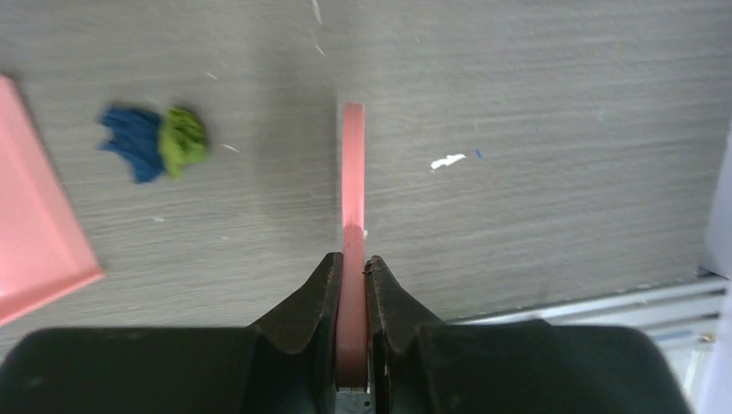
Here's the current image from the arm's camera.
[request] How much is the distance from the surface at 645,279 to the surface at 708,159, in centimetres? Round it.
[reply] 13 cm
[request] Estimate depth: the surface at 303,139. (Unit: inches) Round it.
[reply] 12 in
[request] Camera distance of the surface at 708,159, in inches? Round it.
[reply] 15 in
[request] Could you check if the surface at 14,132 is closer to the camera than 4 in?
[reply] no
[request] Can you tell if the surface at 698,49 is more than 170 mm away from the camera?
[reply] yes
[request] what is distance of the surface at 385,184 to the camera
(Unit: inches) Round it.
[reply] 13 in
